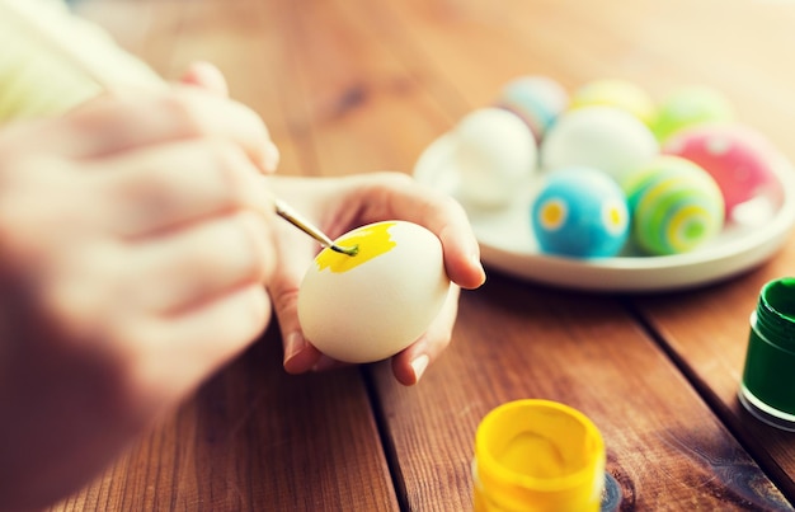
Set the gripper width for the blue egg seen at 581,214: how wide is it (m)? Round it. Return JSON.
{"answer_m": 0.04}
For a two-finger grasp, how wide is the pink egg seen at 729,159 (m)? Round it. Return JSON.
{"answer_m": 0.04}
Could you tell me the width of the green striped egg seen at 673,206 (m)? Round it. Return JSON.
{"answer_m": 0.04}
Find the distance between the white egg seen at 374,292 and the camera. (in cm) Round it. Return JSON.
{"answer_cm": 44}
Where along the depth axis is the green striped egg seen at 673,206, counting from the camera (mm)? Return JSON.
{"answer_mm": 545}
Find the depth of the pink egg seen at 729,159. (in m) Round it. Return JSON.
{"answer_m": 0.58}
